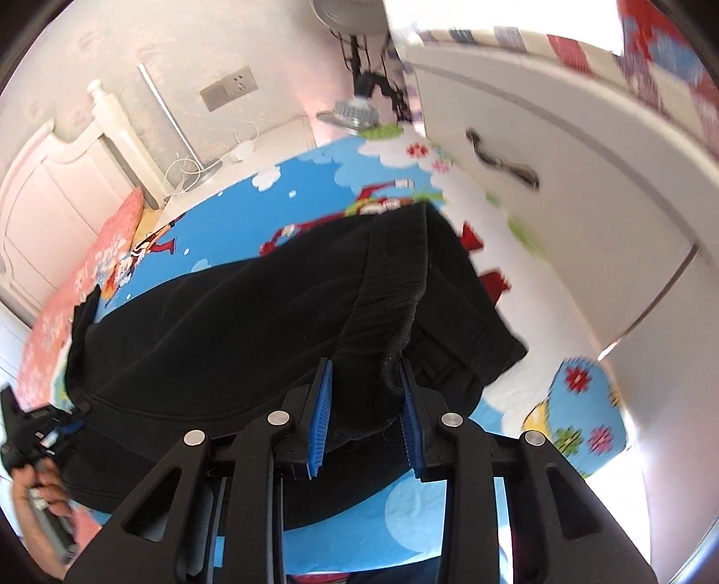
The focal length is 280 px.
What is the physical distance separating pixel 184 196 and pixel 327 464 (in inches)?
31.60

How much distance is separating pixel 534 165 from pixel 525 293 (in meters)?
0.114

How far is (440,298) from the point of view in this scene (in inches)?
7.96

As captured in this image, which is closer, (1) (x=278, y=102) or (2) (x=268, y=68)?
(2) (x=268, y=68)

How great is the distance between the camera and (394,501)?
0.155 meters

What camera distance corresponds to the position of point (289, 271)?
0.698 ft

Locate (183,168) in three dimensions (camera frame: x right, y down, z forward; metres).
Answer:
(-0.622, -0.450, 0.738)

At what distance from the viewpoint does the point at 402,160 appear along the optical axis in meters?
0.366

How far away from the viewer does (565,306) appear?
0.196 m

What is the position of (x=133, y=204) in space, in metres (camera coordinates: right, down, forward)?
(-0.755, -0.308, 0.641)

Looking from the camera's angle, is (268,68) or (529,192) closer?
(529,192)

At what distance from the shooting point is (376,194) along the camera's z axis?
331mm

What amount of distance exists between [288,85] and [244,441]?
0.919 metres

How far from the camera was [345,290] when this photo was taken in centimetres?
19.2

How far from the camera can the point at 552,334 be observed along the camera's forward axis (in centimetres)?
18.7

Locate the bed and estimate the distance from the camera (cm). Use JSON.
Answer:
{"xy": [314, 202], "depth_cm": 35.6}

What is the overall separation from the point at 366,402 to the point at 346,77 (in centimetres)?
91.2

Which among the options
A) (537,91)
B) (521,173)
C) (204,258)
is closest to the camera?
(537,91)
